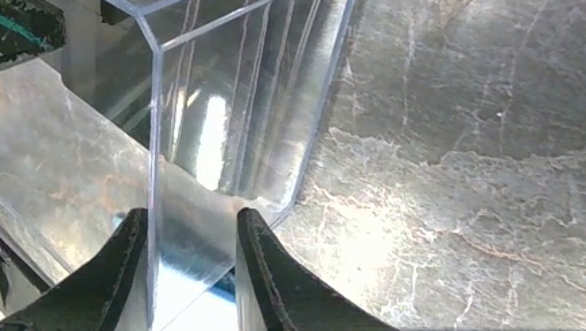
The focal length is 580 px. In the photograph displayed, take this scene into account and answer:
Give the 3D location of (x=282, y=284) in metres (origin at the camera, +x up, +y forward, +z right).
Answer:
(-0.019, 0.095, -0.002)

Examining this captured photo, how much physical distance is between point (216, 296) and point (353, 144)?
11.0 centimetres

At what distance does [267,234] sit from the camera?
0.124m

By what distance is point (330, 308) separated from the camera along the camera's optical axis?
0.284 feet

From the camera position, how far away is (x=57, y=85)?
0.246 m

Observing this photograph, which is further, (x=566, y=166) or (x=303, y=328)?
(x=566, y=166)

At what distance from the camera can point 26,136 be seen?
29.7 centimetres

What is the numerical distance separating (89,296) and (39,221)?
11.51 inches

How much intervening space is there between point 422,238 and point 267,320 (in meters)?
0.083

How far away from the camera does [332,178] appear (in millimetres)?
167

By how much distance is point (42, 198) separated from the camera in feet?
1.063

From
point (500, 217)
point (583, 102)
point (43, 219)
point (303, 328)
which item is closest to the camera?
point (303, 328)

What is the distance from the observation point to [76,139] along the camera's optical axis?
25.9cm

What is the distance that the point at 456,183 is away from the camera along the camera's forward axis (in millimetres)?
142

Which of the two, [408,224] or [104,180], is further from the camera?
[104,180]

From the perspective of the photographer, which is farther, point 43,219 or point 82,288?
point 43,219

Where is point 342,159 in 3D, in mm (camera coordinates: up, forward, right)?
(2, 161, 13)

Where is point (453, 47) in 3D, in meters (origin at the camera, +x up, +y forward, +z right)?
(0.025, 0.127, 0.033)

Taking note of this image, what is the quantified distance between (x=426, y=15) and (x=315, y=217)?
7.3cm

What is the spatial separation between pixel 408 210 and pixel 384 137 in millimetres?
21

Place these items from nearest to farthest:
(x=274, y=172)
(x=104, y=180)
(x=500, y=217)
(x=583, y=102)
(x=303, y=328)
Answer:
(x=303, y=328) < (x=583, y=102) < (x=500, y=217) < (x=274, y=172) < (x=104, y=180)

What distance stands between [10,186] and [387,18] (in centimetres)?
30.4

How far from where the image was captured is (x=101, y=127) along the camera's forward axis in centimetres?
23.7
